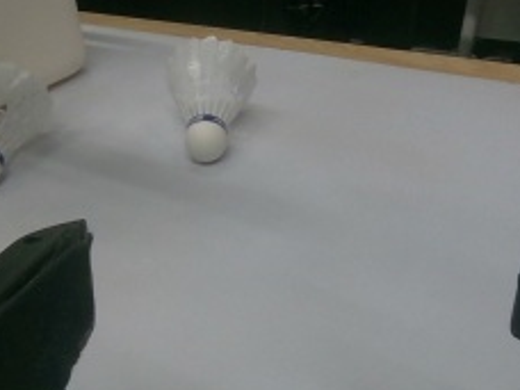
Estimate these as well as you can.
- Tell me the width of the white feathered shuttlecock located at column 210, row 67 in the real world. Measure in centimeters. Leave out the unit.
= 5
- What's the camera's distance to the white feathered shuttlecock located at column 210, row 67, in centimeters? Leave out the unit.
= 32
